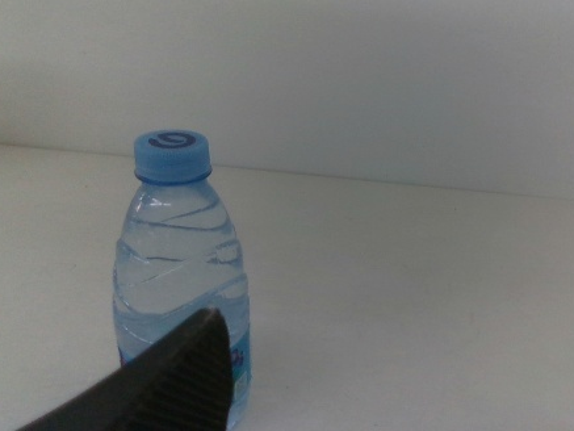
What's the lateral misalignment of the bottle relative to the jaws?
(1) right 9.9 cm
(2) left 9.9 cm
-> (2)
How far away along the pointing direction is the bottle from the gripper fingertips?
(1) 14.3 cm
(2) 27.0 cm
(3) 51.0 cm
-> (1)
